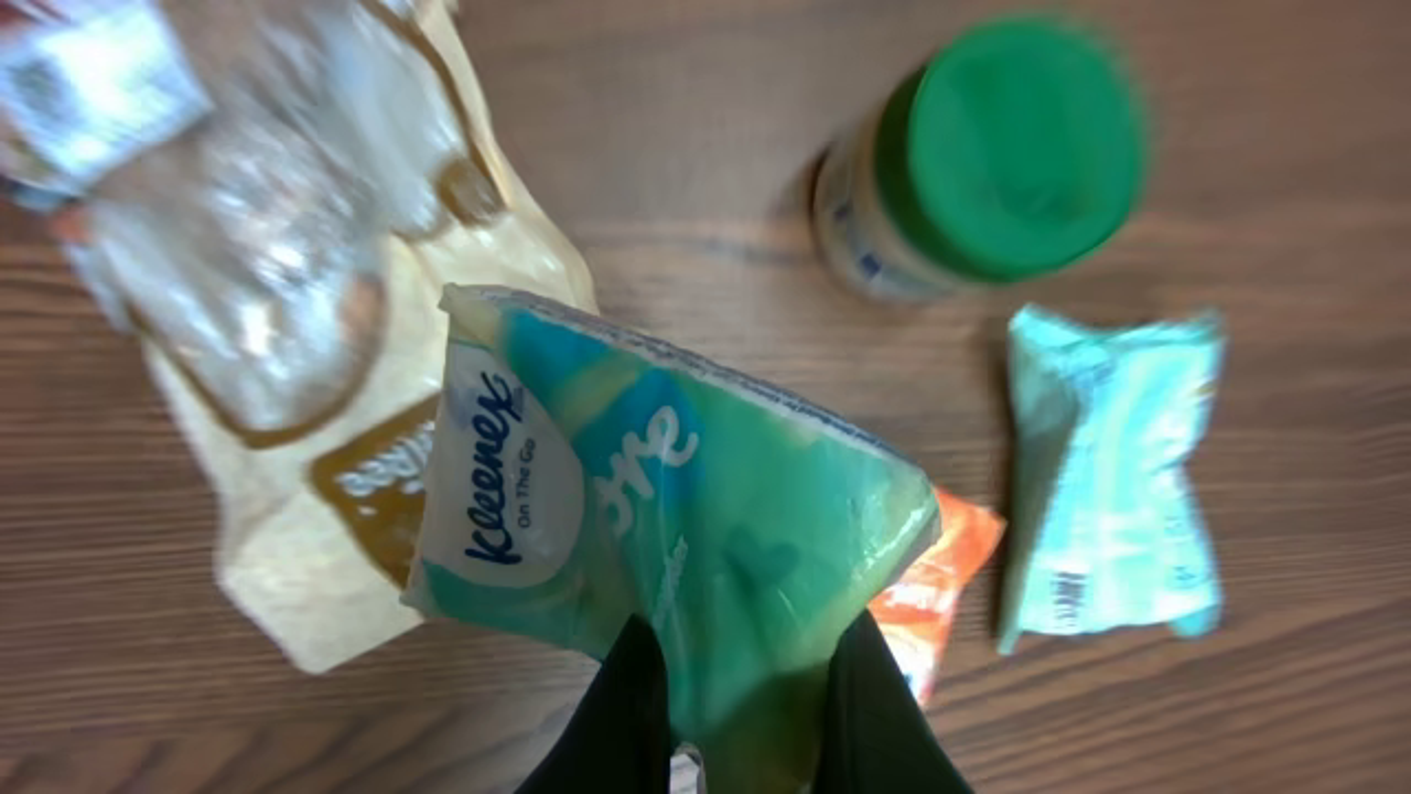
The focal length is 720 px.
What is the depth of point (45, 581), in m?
0.228
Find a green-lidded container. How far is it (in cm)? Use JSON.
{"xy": [982, 184], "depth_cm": 17.8}
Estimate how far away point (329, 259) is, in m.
0.212
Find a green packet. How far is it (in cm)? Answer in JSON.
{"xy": [1110, 387], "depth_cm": 23.5}
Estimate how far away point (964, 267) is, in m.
0.187
